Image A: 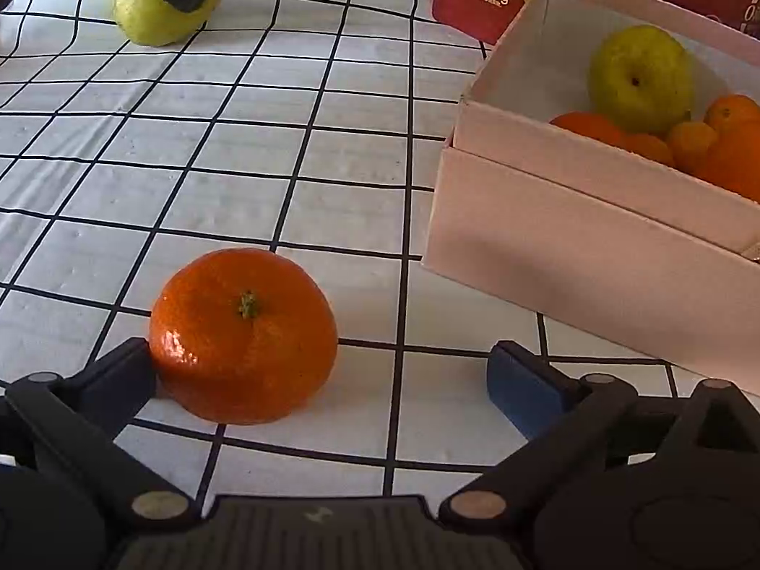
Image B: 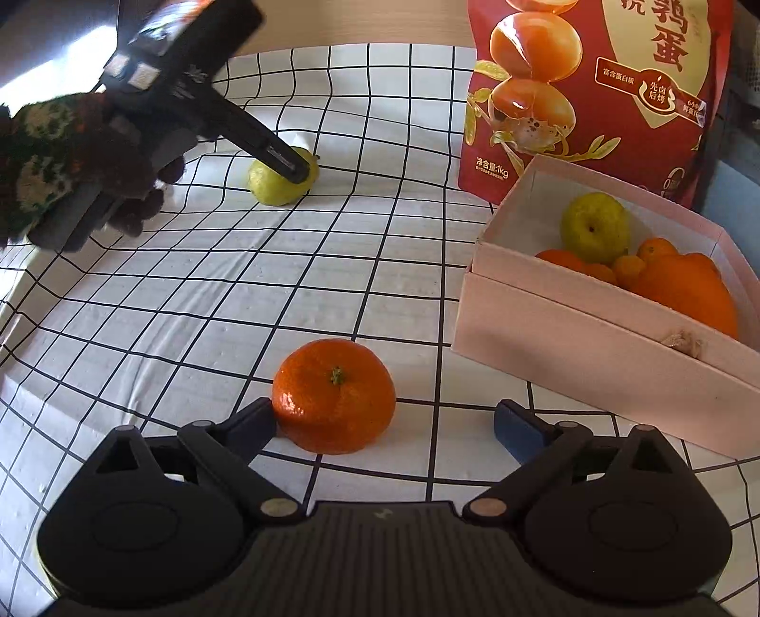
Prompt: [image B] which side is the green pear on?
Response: right

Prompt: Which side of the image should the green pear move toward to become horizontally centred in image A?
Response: left

